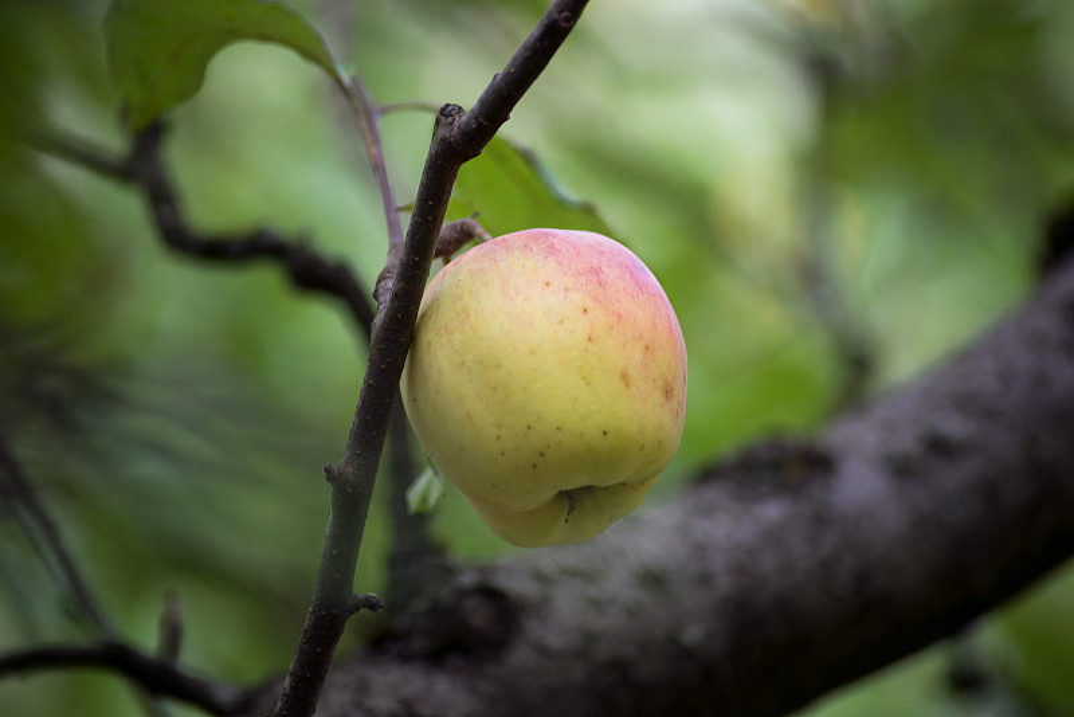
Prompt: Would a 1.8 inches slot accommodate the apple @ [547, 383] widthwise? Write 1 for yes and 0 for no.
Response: 0

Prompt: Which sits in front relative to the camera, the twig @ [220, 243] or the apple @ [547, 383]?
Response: Looks like the apple.

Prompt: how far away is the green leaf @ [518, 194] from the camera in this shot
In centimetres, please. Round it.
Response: Roughly 37 centimetres.

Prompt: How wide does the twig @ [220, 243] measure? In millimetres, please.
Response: Roughly 8 millimetres.

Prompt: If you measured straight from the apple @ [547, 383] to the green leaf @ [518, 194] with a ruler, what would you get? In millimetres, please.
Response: It's about 81 millimetres.

